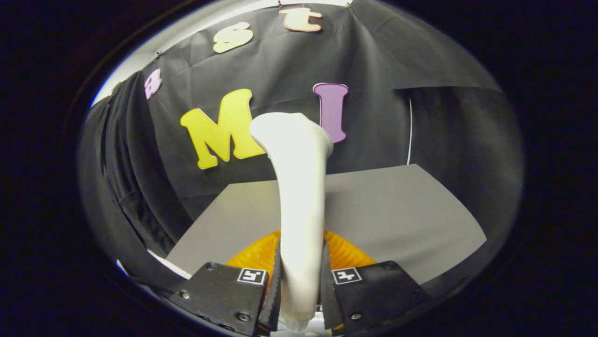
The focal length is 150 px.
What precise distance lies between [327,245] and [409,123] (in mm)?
601

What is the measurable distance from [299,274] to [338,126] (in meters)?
0.55

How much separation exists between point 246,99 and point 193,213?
77.2 cm

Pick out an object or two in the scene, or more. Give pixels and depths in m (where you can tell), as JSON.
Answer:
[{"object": "grey table", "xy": [397, 220], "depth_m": 0.161}, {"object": "garment steamer", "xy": [302, 196]}]

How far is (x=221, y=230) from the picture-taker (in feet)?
0.67

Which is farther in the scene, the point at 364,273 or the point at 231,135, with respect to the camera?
the point at 231,135

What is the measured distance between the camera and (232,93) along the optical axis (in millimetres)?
454

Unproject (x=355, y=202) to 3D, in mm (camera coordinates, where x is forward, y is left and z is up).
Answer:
(223, -82, -57)

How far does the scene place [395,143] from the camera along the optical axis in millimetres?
516

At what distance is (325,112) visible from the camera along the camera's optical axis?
20.19 inches

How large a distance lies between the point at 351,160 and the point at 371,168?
0.10 metres

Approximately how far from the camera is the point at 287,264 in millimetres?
92

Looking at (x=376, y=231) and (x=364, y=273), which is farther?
(x=376, y=231)

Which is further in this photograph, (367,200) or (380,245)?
(367,200)

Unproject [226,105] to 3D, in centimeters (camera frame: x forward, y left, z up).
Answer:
(47.3, 29.5, 28.9)

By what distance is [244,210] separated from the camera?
250mm

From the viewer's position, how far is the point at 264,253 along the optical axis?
93 millimetres

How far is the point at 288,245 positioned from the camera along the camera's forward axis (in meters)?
0.10
